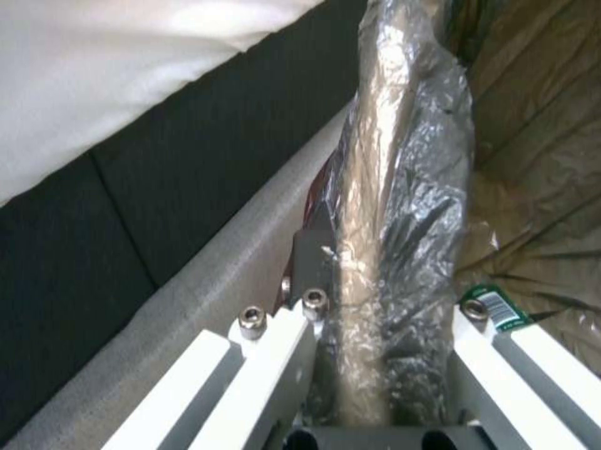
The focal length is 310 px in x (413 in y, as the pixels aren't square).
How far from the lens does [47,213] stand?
194 mm

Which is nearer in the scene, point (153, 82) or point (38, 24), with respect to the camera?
point (38, 24)

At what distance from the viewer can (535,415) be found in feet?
0.223

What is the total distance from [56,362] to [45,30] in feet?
0.561

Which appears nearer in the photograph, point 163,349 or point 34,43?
point 34,43

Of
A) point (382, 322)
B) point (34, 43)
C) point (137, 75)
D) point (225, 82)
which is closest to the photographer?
point (382, 322)

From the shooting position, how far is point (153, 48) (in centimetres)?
19.1

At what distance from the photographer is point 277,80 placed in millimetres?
297

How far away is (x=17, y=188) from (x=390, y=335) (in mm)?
209

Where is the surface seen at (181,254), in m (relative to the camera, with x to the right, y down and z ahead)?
(-0.107, 0.018, 0.272)

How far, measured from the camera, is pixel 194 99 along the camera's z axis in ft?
0.759

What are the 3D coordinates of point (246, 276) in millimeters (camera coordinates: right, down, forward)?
(-56, 38, 317)

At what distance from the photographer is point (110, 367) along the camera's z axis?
0.234 m

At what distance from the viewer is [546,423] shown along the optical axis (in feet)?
0.217

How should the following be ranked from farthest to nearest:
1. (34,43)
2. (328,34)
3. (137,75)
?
(328,34)
(137,75)
(34,43)

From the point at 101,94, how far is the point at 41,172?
0.050m

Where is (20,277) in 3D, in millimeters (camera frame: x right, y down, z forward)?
(-180, 24, 189)

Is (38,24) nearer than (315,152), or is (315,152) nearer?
(38,24)

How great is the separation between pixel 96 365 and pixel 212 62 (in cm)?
20.1

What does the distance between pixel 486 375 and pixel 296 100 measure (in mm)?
291

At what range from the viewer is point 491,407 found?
73mm

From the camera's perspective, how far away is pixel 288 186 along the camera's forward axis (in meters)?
0.344

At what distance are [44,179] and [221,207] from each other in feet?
0.455
